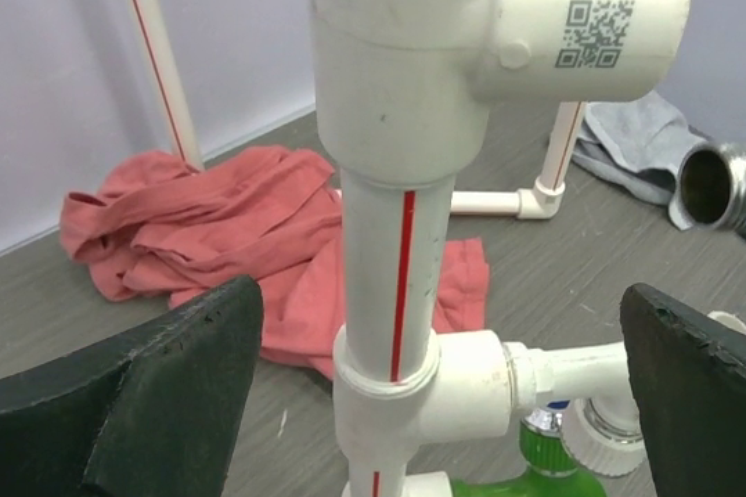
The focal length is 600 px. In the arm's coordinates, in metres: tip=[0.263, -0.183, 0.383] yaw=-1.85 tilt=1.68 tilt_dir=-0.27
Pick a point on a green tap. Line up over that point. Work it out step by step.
Green tap: pixel (557, 485)
Where the gripper would land: (438, 294)
Error right in the image ≈ 0.074 m
Error up in the image ≈ 0.038 m (measured parallel to the ground, though from here the point appears below the landing spot)
Image right, in the arm's axes = (cos(yaw), sin(yaw)) = (cos(-1.85), sin(-1.85)) = (-0.276, -0.961)
Image up, in the arm's axes = (-sin(yaw), cos(yaw)) = (0.961, -0.276)
Move = error right × image right + error up × image up = 0.074 × (-0.276, -0.961) + 0.038 × (0.961, -0.276) = (0.016, -0.082) m
Target = tip + move = (0.263, -0.183) + (0.016, -0.082) = (0.279, -0.265) m
Length of the move = √(0.016² + (-0.082)²) = 0.084 m
Already lined up (within 0.02 m)? 0.084 ≥ 0.02, so no
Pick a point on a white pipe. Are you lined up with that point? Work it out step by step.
White pipe: pixel (148, 18)
Where the gripper would land: (438, 294)
Error right in the image ≈ -0.230 m
Error up in the image ≈ 0.361 m
Image right, in the arm's axes = (cos(yaw), sin(yaw)) = (cos(-1.85), sin(-1.85)) = (-0.276, -0.961)
Image up, in the arm's axes = (-sin(yaw), cos(yaw)) = (0.961, -0.276)
Move = error right × image right + error up × image up = -0.230 × (-0.276, -0.961) + 0.361 × (0.961, -0.276) = (0.410, 0.121) m
Target = tip + move = (0.263, -0.183) + (0.410, 0.121) = (0.673, -0.062) m
Length of the move = √(0.410² + 0.121²) = 0.427 m
Lined up (within 0.02 m)? 0.427 ≥ 0.02, so no
